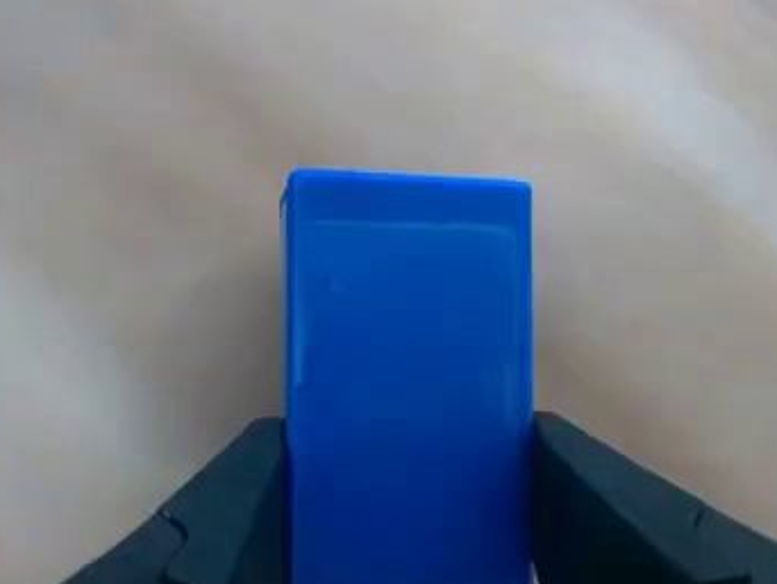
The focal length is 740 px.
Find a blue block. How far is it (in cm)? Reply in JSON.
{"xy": [407, 246], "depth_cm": 9.9}
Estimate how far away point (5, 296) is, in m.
0.12
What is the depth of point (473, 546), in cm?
9.7
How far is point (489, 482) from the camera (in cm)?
9.7
